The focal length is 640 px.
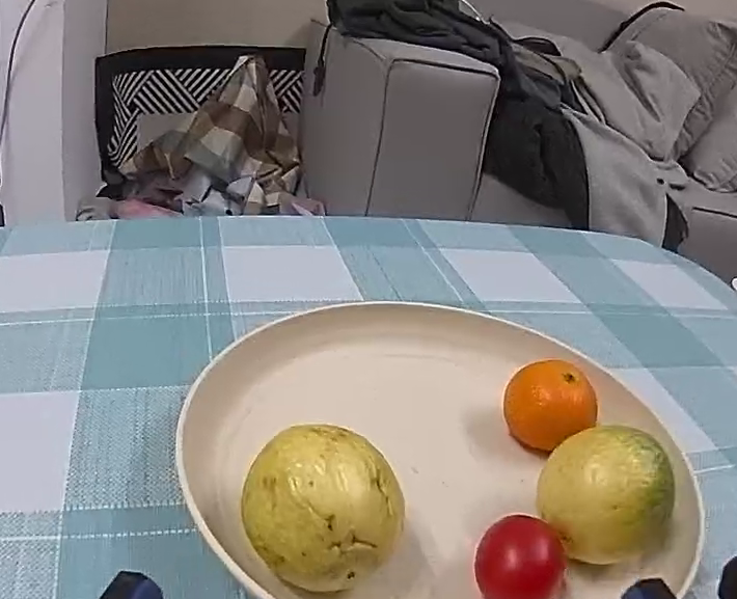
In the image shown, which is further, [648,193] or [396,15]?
[648,193]

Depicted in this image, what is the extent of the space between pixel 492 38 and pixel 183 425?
94.0 centimetres

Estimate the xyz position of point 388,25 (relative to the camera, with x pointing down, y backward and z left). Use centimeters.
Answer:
(-46.1, -99.9, -3.0)

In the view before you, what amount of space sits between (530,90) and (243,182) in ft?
2.219

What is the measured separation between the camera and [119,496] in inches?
8.28

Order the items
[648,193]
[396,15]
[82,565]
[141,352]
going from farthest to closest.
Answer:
[648,193]
[396,15]
[141,352]
[82,565]

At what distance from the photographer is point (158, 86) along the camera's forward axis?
1.461 meters

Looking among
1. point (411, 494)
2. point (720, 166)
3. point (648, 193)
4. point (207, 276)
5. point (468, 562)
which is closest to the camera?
point (468, 562)

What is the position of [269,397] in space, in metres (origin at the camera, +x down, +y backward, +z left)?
(0.039, -0.257, 0.041)

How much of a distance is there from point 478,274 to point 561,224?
708 millimetres

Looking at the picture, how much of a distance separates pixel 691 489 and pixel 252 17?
156.0 cm

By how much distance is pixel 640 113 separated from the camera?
3.963ft

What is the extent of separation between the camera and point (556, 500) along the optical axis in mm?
202

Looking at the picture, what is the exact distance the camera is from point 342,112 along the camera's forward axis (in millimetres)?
1153

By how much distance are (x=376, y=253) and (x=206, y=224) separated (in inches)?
4.77

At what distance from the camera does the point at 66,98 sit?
3.444ft

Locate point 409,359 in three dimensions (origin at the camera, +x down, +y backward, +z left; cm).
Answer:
(2.8, -29.9, -1.9)

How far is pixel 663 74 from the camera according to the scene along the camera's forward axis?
123.0cm

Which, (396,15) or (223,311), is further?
(396,15)

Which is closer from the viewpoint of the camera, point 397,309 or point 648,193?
point 397,309

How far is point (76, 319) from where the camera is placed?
310 millimetres

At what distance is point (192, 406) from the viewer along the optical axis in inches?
8.64

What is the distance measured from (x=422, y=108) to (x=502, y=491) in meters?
0.790
